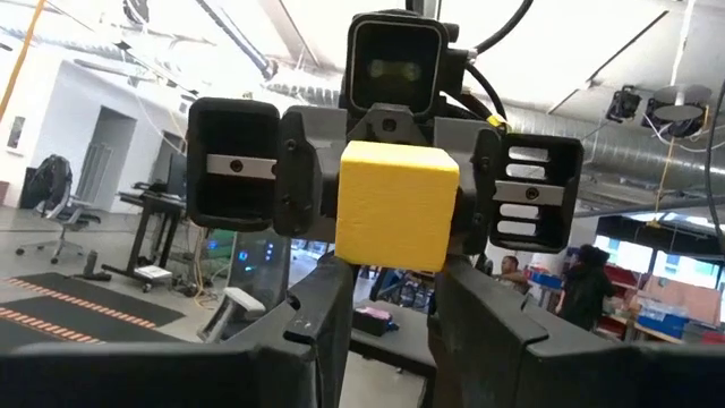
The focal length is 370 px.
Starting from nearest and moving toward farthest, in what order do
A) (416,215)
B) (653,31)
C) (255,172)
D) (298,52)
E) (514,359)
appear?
1. (514,359)
2. (416,215)
3. (255,172)
4. (653,31)
5. (298,52)

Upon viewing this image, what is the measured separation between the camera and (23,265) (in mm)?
2979

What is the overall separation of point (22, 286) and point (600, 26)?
443.9cm

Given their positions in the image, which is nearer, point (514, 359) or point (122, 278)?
point (514, 359)

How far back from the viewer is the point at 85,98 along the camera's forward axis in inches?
164.19

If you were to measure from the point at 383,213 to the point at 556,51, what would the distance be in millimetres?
3086

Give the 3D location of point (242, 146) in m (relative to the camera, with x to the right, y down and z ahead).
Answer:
(-0.060, -0.030, 0.180)

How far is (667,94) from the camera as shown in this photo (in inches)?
103.88

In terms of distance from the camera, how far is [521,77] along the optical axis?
9.731 feet

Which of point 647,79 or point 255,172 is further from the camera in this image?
point 647,79

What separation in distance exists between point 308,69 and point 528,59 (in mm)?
2084

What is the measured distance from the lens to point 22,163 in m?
3.780

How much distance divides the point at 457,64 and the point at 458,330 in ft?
0.487

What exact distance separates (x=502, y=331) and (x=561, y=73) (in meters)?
3.330

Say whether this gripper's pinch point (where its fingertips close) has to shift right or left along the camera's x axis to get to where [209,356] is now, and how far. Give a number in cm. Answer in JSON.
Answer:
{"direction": "left", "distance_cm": 2.5}

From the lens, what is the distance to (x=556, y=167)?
0.603ft

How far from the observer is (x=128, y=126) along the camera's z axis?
14.183 ft

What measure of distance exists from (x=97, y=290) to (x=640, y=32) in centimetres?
435.5

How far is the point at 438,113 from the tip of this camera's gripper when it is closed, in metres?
0.113

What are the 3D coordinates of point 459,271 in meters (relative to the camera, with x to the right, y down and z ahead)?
(0.024, 0.016, 0.093)

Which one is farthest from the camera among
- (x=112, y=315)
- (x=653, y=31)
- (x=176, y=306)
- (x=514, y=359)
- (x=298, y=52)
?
(x=298, y=52)

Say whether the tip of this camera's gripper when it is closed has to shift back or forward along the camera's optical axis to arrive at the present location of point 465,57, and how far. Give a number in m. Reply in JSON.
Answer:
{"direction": "forward", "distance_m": 0.082}

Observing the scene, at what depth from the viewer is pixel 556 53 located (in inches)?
104.17

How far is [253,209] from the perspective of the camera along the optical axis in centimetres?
18.6

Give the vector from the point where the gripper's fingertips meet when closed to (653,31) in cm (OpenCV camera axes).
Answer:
(182.8, -114.7, 221.0)

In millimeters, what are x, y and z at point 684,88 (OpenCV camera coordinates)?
(2273, -844, 2584)

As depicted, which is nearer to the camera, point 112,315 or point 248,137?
point 248,137
